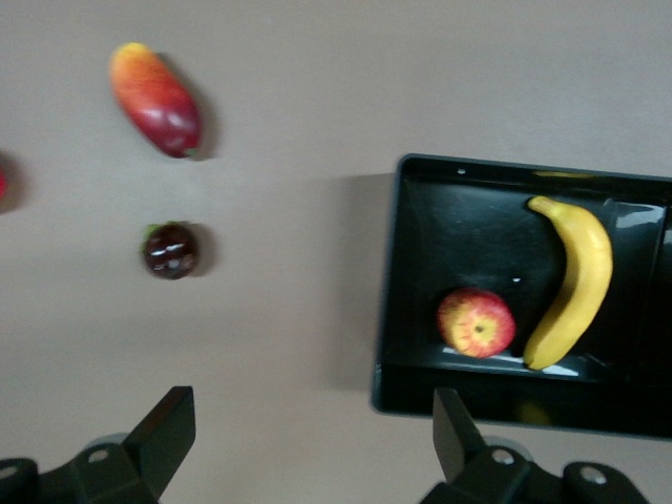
The point at column 74, row 415 is how far from the box at column 461, row 226? (in millimetres) A rough figure will do. Use a full sentence.
The 3D distance between the box at column 461, row 226 and the point at column 74, row 415 comes to 526 mm.
Which has the larger distance to the camera, the point at column 542, row 81 or the point at column 74, row 415? Use a full sentence.
Comparing how far the point at column 542, row 81 and the point at column 74, row 415 are from the camera, the farther is the point at column 74, row 415.
Is the point at column 634, row 471 farther from the camera than the point at column 473, row 33, or is it the other way around? Use a full sentence.
Of the point at column 634, row 471 and the point at column 473, row 33, the camera is farther from the point at column 634, row 471.
I want to know how far the point at column 588, row 27 is from the point at column 542, row 81. (in millimetres) A rough figure will do. Use a full sentence.
The Euclidean distance from the point at column 588, row 27 to the point at column 542, row 81 measures 69 mm.
